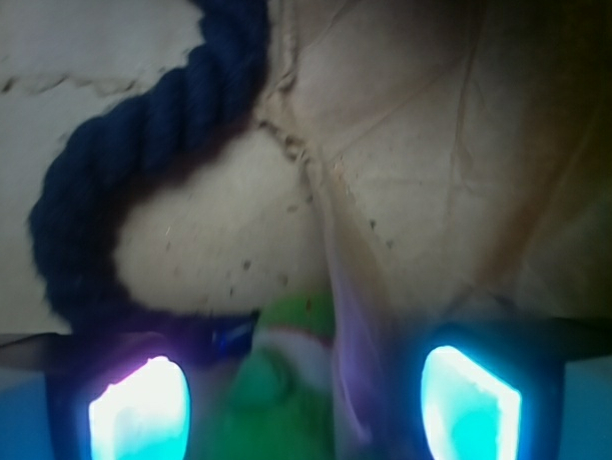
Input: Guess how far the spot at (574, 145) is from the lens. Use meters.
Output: 0.100 meters
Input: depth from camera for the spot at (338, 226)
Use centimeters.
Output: 10.0 centimeters
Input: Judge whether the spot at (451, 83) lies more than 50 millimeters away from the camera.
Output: yes
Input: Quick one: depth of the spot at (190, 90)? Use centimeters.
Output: 7.5 centimeters
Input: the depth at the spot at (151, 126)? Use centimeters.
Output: 7.6 centimeters
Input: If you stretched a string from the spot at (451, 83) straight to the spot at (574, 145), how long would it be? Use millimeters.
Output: 46 millimeters
